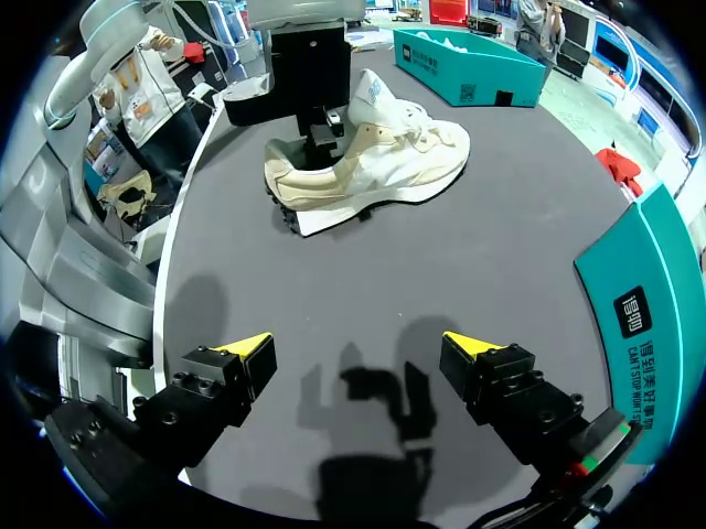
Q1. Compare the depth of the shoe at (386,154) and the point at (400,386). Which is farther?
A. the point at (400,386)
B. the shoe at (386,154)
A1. B

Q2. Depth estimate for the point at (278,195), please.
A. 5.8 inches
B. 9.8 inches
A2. B

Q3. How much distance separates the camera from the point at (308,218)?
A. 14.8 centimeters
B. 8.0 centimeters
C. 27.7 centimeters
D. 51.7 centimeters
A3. C

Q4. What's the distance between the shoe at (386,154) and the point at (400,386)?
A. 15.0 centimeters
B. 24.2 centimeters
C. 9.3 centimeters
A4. B

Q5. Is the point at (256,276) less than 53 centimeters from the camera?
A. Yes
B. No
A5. A

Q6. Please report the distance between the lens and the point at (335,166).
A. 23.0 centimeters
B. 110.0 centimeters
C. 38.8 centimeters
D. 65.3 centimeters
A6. A

